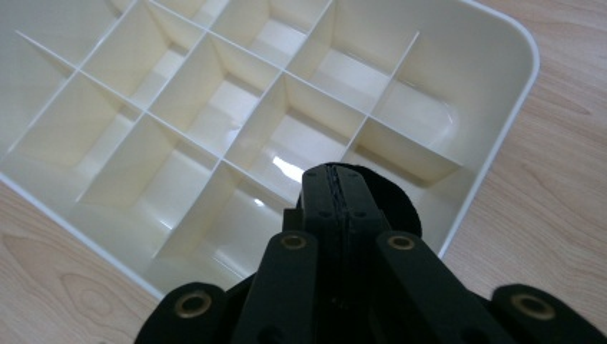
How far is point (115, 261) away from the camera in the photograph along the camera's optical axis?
0.134m

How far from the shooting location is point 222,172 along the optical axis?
7.17 inches

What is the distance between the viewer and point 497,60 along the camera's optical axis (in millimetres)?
167

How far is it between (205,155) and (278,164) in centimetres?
5.3

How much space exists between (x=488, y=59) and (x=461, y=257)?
0.393 ft

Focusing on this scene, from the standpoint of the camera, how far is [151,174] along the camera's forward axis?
0.219 meters

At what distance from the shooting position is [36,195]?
0.149 m

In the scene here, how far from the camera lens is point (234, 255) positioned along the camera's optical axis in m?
0.206

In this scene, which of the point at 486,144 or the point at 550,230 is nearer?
the point at 486,144

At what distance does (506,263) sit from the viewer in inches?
7.70

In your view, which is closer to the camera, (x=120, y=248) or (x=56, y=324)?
(x=120, y=248)

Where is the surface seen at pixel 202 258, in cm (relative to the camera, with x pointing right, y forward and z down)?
(-6.7, 20.6, 5.8)

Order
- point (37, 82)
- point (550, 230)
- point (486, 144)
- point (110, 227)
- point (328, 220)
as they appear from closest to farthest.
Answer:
point (328, 220) → point (486, 144) → point (110, 227) → point (550, 230) → point (37, 82)

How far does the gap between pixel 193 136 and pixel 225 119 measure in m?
0.026

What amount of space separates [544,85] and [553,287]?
0.455 feet

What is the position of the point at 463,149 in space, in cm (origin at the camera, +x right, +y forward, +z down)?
(9.9, 19.2, -1.4)

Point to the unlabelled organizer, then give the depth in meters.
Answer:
[503,108], 0.153 meters

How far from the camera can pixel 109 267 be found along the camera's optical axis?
0.212 meters
